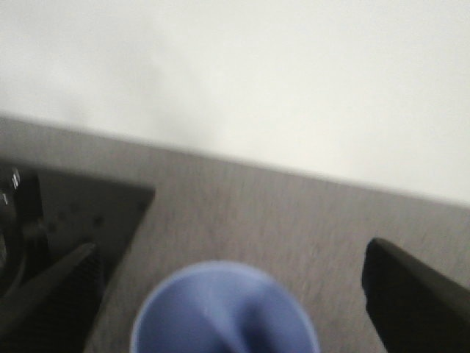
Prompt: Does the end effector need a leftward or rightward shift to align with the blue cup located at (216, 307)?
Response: left

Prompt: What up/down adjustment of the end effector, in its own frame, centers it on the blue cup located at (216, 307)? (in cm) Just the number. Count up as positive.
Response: -7.8

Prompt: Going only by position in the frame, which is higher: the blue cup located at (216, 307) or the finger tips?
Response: the finger tips

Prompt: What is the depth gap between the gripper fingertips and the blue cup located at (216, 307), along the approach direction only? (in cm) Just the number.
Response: 7.0

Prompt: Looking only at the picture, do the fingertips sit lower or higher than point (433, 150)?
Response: lower

